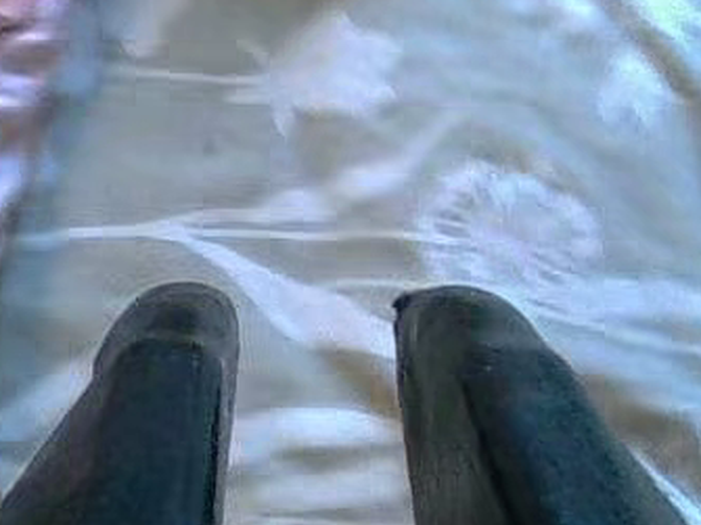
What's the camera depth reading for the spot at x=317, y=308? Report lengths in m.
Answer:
roughly 0.260 meters
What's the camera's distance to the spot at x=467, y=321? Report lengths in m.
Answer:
roughly 0.085 meters
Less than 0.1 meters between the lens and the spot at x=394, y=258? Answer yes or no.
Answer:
no
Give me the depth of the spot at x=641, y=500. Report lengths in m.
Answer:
roughly 0.064 meters
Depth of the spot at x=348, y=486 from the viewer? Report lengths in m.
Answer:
roughly 0.252 meters
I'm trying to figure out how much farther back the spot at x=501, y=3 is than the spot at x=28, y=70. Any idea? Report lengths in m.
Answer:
roughly 0.068 meters
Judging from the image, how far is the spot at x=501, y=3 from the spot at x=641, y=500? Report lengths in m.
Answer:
roughly 0.257 meters
